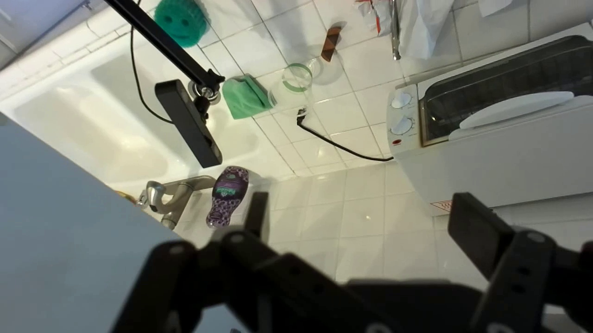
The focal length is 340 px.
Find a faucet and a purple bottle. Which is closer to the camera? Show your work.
Faucet: pixel (182, 188), depth ≈ 121.4 cm
Purple bottle: pixel (229, 190), depth ≈ 101.1 cm
Depths: 101.1 < 121.4
Answer: purple bottle
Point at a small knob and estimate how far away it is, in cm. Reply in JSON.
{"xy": [402, 98], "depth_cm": 69.5}
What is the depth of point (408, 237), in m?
0.772
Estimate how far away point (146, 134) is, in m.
1.086
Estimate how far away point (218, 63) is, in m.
0.785
